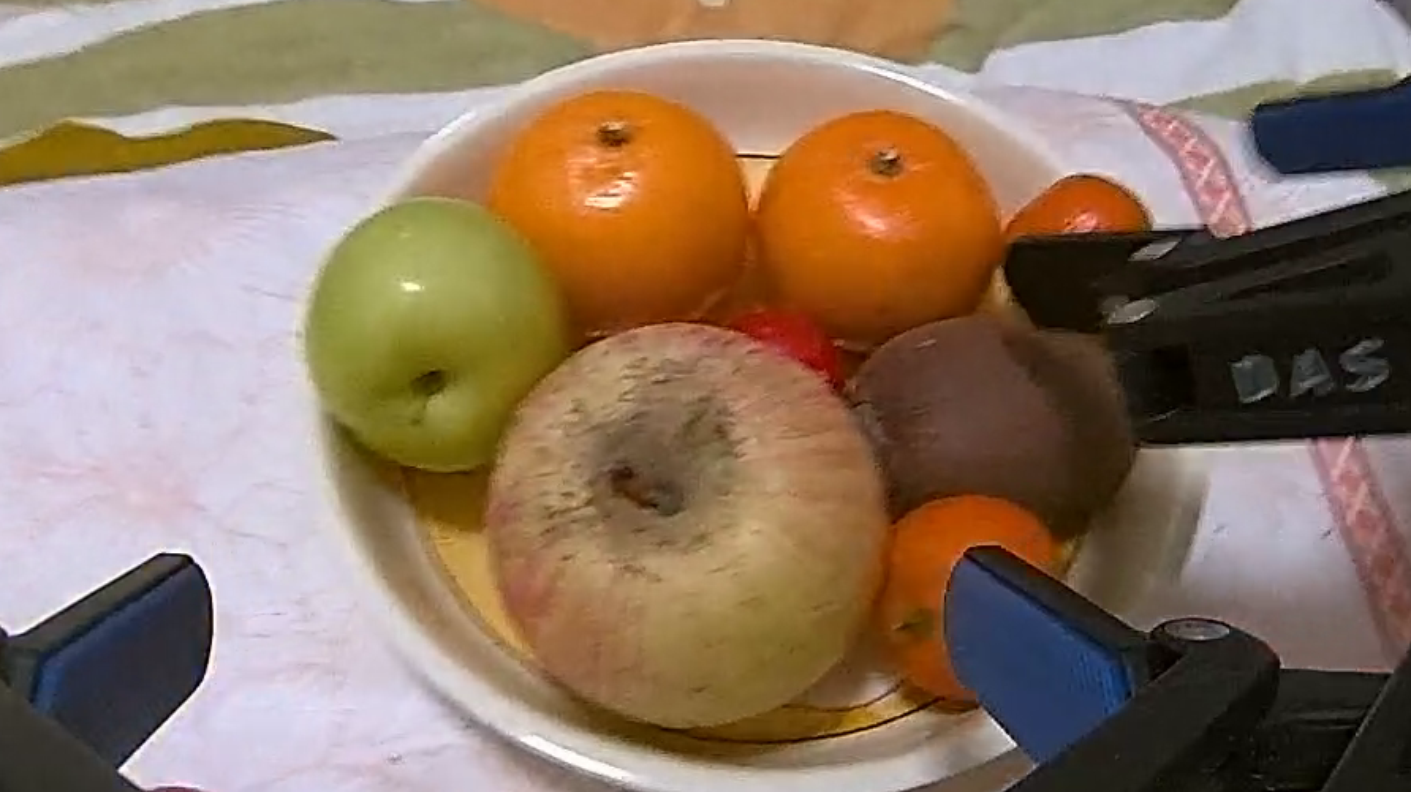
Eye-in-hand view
(1) Moving a pointer leftward across the image, is the large apple at x=685, y=520 reached after the kiwi?
Solution: yes
(2) If this photo were flipped top to bottom, would the large apple at x=685, y=520 appear to the left or right of the kiwi?
Solution: left
(3) Where would the green apple at x=432, y=331 land, top or bottom, once the image is given a quarter-turn counterclockwise?
Solution: bottom
